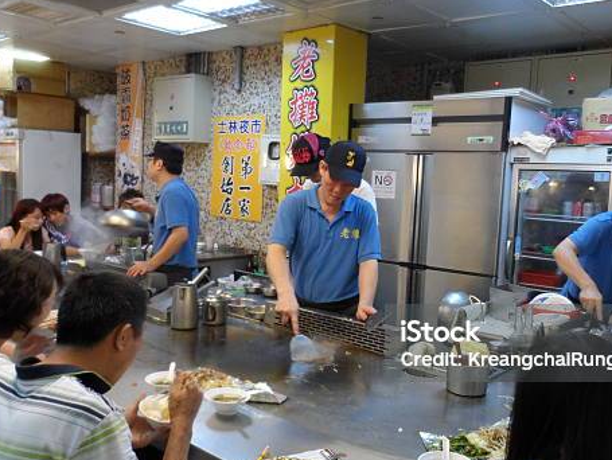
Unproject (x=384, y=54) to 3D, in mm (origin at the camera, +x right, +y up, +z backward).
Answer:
(764, 1716, -6020)

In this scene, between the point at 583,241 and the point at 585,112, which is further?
the point at 585,112

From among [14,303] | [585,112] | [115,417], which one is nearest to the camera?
[115,417]

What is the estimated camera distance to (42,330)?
262cm

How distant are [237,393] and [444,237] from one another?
3298 millimetres

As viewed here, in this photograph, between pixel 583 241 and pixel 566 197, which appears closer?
pixel 583 241

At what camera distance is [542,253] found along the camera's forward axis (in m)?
4.57

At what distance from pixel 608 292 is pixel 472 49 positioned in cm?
300

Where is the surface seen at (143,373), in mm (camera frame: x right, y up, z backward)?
(-596, -525, -2242)

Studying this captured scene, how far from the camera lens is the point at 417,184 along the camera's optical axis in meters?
5.09

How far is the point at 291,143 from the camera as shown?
5.45m

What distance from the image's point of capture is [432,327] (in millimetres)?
2358

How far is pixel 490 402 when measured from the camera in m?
2.01

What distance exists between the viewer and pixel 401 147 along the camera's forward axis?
16.9ft

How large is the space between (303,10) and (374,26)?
69 cm

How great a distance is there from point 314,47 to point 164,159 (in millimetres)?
1909

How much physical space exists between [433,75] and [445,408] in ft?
16.3

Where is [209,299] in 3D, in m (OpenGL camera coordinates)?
(-0.45, -0.32, -2.87)

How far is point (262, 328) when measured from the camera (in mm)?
2834

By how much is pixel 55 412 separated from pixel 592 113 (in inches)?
169

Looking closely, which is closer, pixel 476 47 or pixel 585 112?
pixel 585 112

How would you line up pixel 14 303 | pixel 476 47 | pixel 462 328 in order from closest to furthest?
1. pixel 14 303
2. pixel 462 328
3. pixel 476 47

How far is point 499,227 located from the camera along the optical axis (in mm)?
4576
